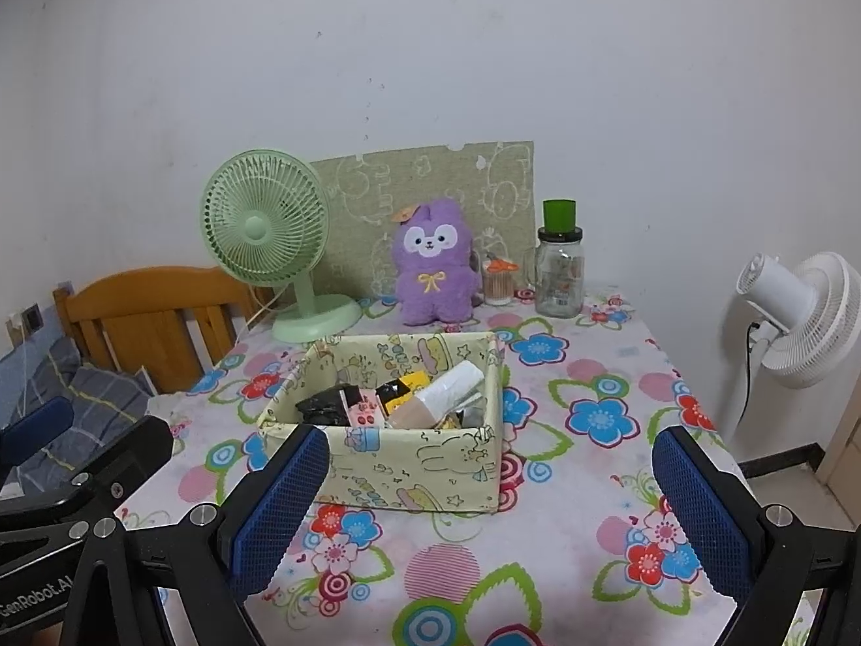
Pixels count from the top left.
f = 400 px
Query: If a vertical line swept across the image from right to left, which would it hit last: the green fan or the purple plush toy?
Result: The green fan
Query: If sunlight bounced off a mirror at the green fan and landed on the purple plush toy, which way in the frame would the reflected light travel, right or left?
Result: Right
